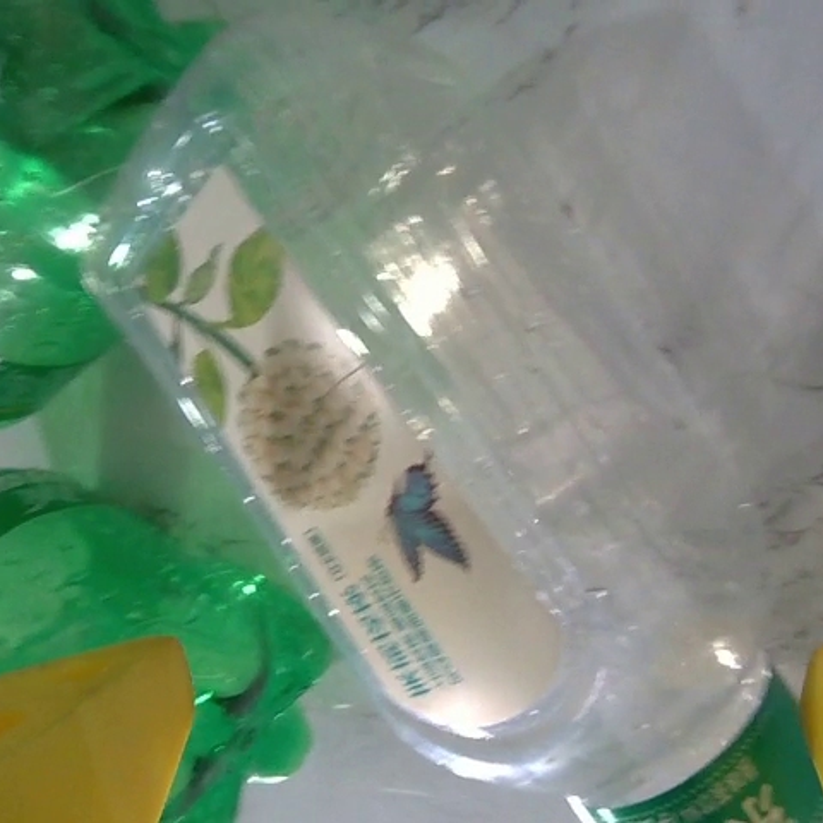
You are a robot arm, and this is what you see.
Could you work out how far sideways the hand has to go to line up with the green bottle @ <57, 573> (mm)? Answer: The lateral move that lines the hand up with the green bottle @ <57, 573> is 96 millimetres to the left.
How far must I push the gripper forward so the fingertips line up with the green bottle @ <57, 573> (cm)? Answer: Projected onto the approach axis, the distance from the fingertips to the green bottle @ <57, 573> comes to 4.7 centimetres.
